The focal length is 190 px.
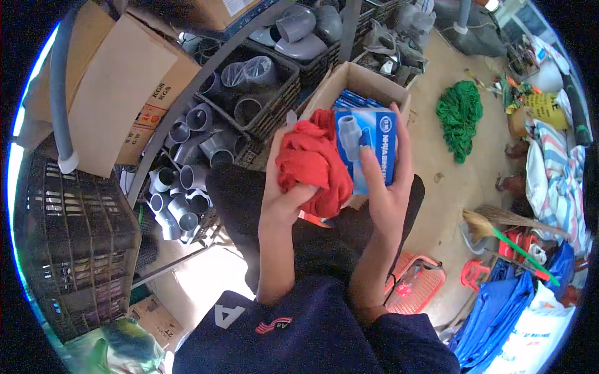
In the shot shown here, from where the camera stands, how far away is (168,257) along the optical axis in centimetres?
116.5

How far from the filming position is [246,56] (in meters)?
0.686

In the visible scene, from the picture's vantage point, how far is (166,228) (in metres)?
0.701

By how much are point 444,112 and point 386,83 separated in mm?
734

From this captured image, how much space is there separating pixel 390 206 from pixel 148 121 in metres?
0.385

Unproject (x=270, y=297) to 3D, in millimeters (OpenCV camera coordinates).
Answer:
(-58, 181, 285)

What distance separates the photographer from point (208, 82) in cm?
70.8

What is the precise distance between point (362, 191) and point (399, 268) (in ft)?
2.693

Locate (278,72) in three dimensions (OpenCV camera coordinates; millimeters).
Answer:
(-109, -495, 694)

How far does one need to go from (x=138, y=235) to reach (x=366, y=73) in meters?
1.679

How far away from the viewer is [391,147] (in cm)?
19.4

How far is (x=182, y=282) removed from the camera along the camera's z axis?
1.133 meters

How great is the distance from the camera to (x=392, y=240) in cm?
23.4

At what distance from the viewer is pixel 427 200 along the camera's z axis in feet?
3.405

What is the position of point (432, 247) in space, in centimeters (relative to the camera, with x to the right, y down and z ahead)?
(83.3, 37.1, 101.3)

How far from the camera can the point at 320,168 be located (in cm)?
18.3
